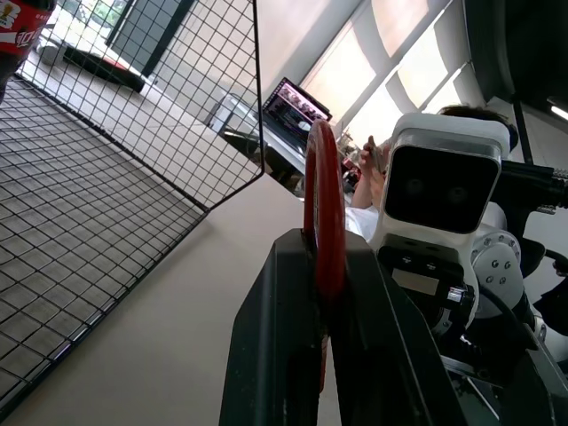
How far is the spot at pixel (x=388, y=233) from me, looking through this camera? Approx. 18 cm
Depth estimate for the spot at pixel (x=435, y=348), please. Approx. 6 cm
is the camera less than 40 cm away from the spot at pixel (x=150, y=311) Yes
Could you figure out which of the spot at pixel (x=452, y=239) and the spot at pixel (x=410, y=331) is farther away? The spot at pixel (x=452, y=239)
